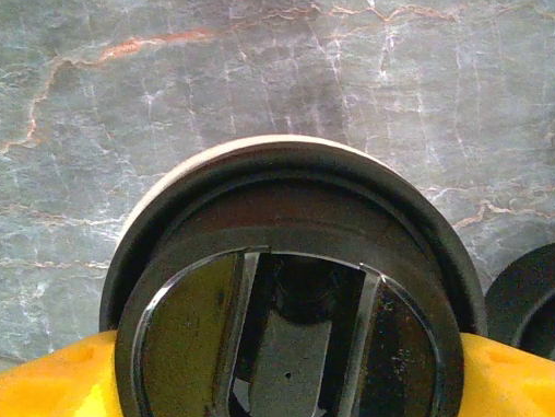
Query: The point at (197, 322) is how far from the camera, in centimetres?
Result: ~8.3cm.
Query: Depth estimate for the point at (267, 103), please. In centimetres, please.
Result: ~20.1cm.
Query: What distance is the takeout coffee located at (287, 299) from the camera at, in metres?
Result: ~0.084m.
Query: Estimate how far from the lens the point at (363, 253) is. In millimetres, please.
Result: ~75mm.
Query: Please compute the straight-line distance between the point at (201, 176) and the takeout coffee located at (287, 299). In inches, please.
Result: ~1.2in.
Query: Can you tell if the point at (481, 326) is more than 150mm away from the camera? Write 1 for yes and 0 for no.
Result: 0
